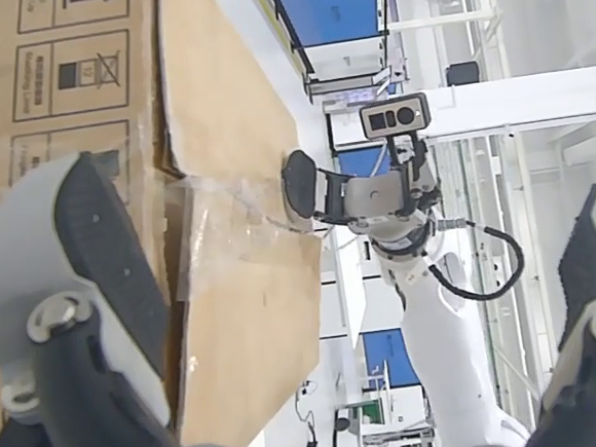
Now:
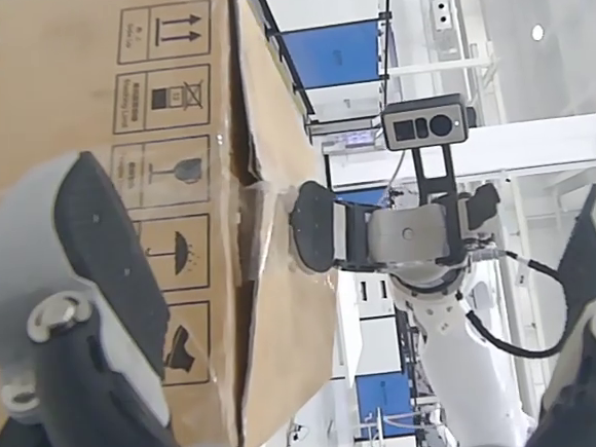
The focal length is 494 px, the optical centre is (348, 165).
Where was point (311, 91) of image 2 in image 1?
[310, 50]
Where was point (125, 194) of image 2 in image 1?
hidden
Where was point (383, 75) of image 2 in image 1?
[383, 31]
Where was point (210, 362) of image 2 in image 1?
hidden
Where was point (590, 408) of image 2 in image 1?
on the gripper
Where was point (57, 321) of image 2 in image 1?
on the gripper
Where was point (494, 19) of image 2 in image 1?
out of view
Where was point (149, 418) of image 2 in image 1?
on the gripper
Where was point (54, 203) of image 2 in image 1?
on the gripper
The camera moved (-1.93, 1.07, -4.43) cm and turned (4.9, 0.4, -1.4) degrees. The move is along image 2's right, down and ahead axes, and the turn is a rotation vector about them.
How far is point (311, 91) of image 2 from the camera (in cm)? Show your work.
Match in image 1: (310, 50)
Lens distortion: small
Corrected for the turn = (310, 50) rotated by (-4.9, -0.4, 1.4) degrees = (309, 93)
Disparity in x = 309 - 311 = -2 px, too small to triangulate
Depth by eye ~ 491.1 cm
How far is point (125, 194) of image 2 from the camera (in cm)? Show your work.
Match in image 1: hidden, so can't triangulate
Depth by eye ~ 22.5 cm
